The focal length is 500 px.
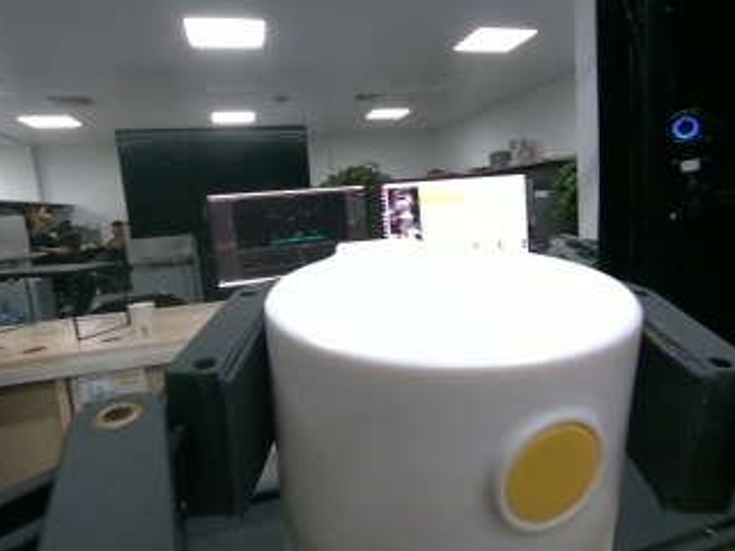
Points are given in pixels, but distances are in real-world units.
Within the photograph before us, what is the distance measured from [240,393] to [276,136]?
351.5cm

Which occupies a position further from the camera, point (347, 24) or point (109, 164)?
point (109, 164)

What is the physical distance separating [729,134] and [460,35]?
9.093 ft

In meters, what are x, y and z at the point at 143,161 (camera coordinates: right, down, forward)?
(-1.357, -0.691, 3.114)

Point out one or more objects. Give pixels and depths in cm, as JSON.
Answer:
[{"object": "white-capped jar", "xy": [453, 389], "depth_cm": 5.7}]

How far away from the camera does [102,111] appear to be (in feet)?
12.266

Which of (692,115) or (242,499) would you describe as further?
(692,115)

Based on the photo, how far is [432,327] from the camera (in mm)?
66

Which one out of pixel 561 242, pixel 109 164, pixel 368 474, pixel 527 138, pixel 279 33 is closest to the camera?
pixel 368 474

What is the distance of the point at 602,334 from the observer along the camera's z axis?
0.063m

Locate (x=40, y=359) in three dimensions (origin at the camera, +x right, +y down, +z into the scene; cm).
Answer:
(-84.2, 21.7, 133.2)

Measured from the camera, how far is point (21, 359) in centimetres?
132.6

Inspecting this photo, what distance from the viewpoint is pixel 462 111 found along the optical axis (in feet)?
16.321

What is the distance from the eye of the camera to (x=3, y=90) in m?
3.245

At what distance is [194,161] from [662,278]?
9.225 ft

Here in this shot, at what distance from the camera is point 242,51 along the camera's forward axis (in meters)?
3.268

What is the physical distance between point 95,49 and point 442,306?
3561 millimetres

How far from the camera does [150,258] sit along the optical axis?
348.3cm
